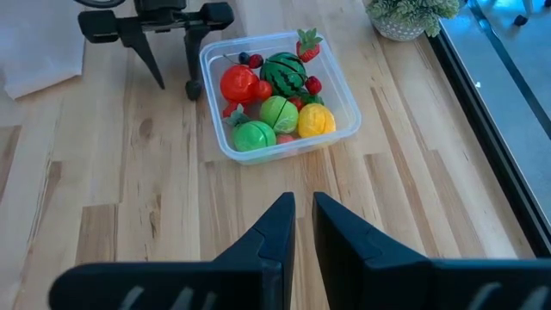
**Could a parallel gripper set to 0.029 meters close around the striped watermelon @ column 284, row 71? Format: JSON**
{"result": false}

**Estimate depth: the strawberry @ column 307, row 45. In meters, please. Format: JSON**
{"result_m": 0.387}

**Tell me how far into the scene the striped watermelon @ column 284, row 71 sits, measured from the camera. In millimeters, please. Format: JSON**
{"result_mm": 377}

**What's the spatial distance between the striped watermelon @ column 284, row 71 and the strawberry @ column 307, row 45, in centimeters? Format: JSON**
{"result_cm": 5.2}

